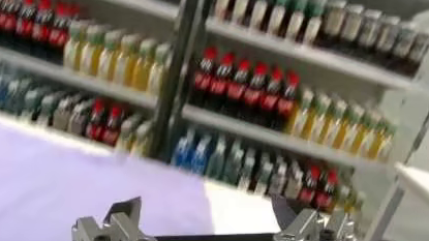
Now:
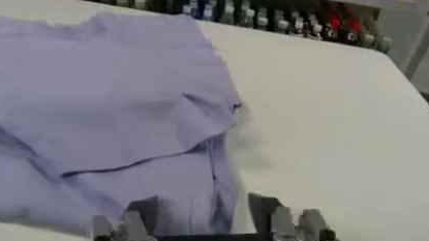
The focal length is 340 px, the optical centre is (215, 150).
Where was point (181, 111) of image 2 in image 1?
hidden
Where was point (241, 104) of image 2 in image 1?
out of view
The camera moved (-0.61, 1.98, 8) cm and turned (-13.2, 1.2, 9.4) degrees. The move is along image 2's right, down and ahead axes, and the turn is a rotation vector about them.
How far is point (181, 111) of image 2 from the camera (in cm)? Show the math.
Same point in image 1: hidden, so can't triangulate
Depth by eye ≈ 31.4 cm
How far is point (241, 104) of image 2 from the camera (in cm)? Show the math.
Same point in image 1: out of view, so can't triangulate
Depth by eye ≈ 35.9 cm
